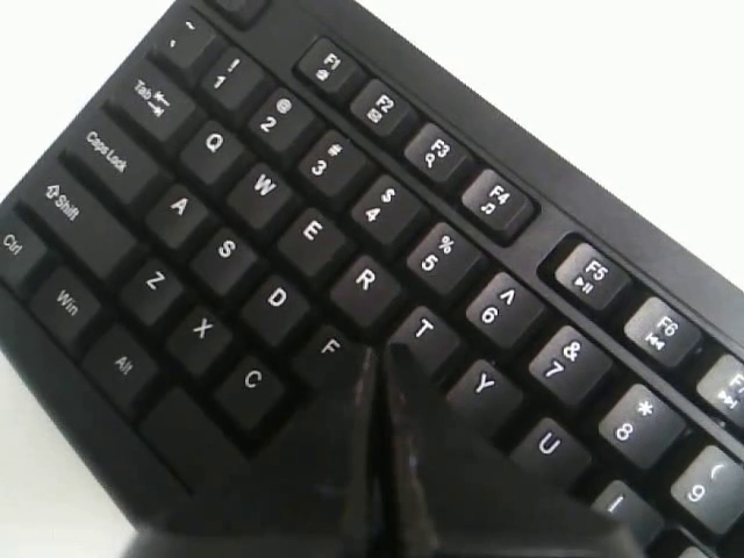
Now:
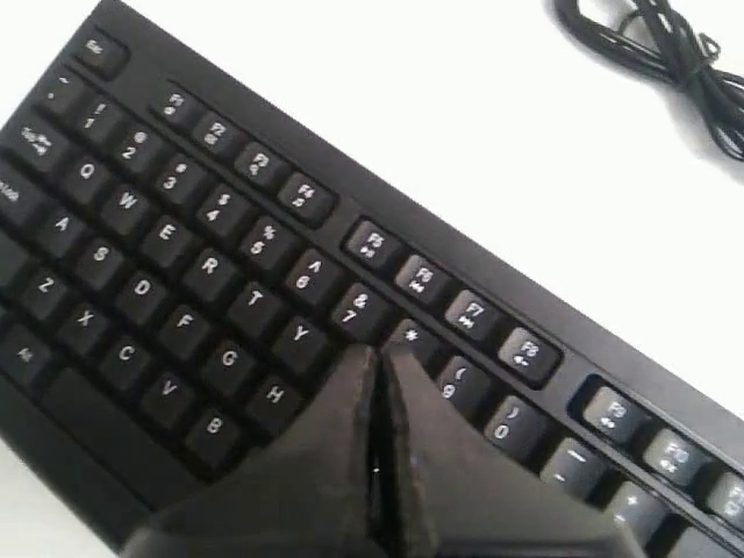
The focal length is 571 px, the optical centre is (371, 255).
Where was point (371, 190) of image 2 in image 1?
[584, 197]
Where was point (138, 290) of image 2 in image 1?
[271, 298]
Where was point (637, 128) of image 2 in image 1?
out of view
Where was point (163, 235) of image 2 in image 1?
[306, 232]
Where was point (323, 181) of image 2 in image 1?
[518, 181]
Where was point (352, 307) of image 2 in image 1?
[555, 352]
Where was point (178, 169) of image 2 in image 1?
[330, 149]
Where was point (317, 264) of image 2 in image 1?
[509, 289]
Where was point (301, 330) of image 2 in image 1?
[482, 374]
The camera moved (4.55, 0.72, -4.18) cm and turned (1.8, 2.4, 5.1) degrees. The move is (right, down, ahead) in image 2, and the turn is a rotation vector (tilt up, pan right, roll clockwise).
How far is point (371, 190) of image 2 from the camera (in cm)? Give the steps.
Match in image 1: (584, 197)
Lens distortion: small
With the camera's turn undone = (584, 197) rotated by (-1.8, -2.4, -5.1) degrees = (551, 198)
Disparity in x = 551 - 371 = 180 px
Pixels from centre = 551 - 371 = 180 px
Depth = (focal length * move right - pixels from centre * move ahead) / disparity = (571 * 4.55 - 180 * (-4.18)) / 180 = (2598.05 - (-752.4)) / 180 = 3350.45 / 180 = 18.6 cm
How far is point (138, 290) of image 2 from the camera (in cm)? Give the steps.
Match in image 1: (271, 298)
Lens distortion: small
With the camera's turn undone = (271, 298) rotated by (-1.8, -2.4, -5.1) degrees = (251, 326)
Disparity in x = 251 - 138 = 113 px
Pixels from centre = 251 - 371 = -120 px
Depth = (focal length * move right - pixels from centre * move ahead) / disparity = (571 * 4.55 - (-120) * (-4.18)) / 113 = (2598.05 - 501.6) / 113 = 2096.45 / 113 = 18.6 cm
